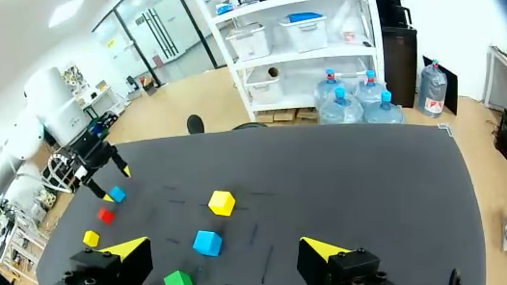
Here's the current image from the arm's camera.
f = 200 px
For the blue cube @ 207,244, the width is 3.9 cm.
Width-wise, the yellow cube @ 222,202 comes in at 4.0 cm.
